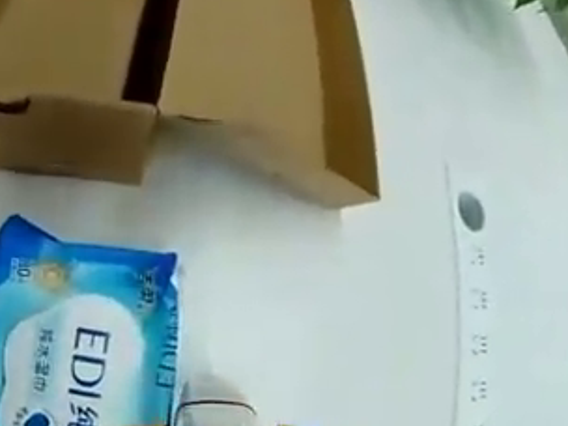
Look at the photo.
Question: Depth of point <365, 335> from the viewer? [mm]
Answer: about 278 mm

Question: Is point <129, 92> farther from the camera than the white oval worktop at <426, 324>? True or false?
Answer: false

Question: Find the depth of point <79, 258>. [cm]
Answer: about 18.2 cm

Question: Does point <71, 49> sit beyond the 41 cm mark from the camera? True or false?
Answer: false

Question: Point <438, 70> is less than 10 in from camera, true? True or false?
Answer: false

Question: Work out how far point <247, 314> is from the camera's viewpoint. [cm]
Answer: about 24.7 cm

